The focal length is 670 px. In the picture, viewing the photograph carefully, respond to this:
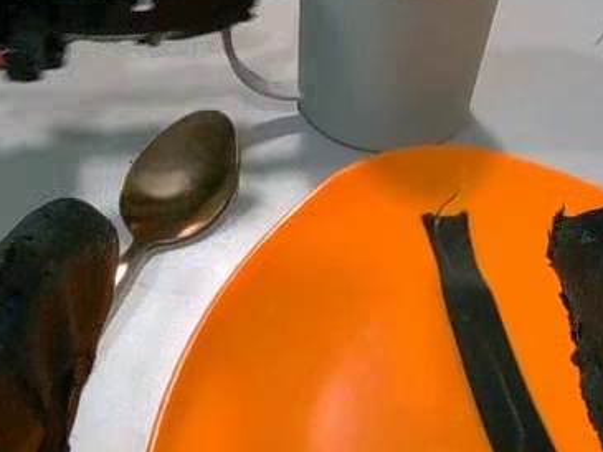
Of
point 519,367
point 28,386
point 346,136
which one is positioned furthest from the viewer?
point 346,136

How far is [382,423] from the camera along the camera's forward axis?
0.207 m

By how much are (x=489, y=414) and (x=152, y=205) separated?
0.448ft

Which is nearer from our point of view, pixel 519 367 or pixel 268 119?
pixel 519 367

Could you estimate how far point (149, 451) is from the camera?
0.185 metres

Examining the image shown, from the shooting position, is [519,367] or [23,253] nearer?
[23,253]

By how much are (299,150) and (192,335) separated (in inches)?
4.14

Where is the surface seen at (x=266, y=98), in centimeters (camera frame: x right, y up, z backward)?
(-1.7, 6.0, -31.0)

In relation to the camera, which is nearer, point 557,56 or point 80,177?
point 80,177

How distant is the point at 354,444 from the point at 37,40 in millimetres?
170

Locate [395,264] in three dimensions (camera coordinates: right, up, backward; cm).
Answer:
(3.3, -1.3, -24.2)

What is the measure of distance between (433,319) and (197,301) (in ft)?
0.264

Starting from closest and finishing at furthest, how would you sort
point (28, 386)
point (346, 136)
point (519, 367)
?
point (28, 386)
point (519, 367)
point (346, 136)

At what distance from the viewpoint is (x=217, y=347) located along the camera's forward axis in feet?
0.680

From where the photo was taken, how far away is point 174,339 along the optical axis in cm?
22.0

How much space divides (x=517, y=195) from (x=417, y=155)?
0.132 ft

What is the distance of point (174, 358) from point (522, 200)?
13.8cm

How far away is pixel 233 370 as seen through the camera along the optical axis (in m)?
0.206

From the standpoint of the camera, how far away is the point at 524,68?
0.334 m

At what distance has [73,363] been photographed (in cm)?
8.4

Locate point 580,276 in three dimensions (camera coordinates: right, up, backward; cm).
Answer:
(3.8, -0.7, -9.3)

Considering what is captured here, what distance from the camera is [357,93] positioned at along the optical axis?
271 millimetres

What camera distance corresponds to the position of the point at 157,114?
0.980 ft
